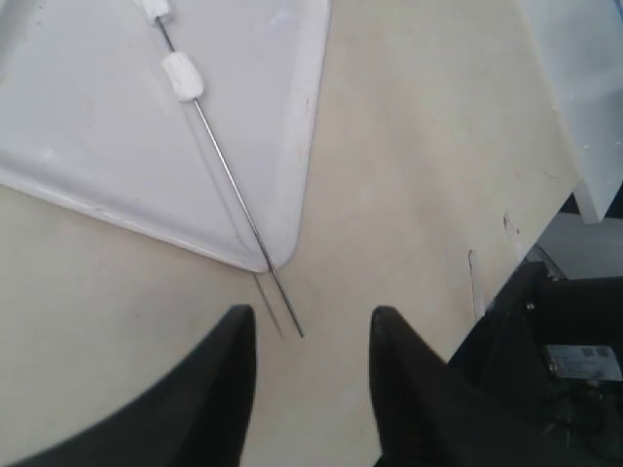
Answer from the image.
the metal skewer at pixel <159, 19> lateral displacement from the fingertips (centimeters; use signs: + is right): -9.1
end effector approach distance the metal skewer at pixel <159, 19> (centimeters): 20.7
the metal skewer at pixel <159, 19> vertical displacement from TCP boresight, wrist camera (centimeters; positive means up): +7.8
